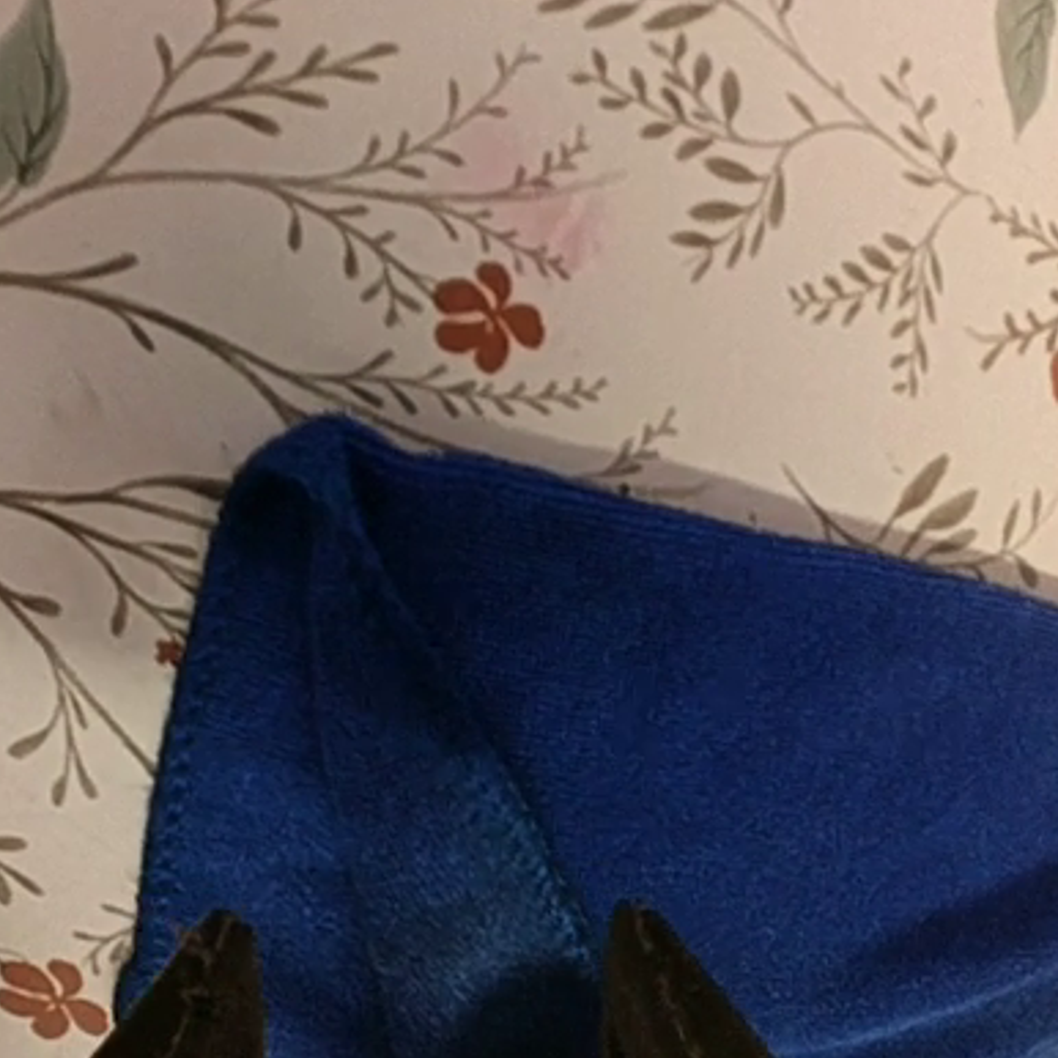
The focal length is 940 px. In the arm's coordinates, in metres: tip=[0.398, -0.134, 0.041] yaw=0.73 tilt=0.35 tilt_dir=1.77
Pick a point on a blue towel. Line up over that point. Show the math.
Blue towel: pixel (982, 842)
Spot straight below the gripper: (398, 840)
Error right in the image: about 0.113 m
Error up in the image: about -0.026 m
Image right, in the arm's axes = (cos(yaw), sin(yaw)) = (cos(0.73), sin(0.73)) = (0.745, 0.667)
Image up, in the arm's axes = (-sin(yaw), cos(yaw)) = (-0.667, 0.745)
Move = error right * image right + error up * image up = 0.113 * (0.745, 0.667) + (-0.026) * (-0.667, 0.745) = (0.102, 0.056) m
Goal = tip + move = (0.398, -0.134) + (0.102, 0.056) = (0.500, -0.078) m
Distance to move = sqrt(0.102^2 + 0.056^2) = 0.116 m
Already lined up (within 0.02 m)? 0.116 >= 0.02, so no
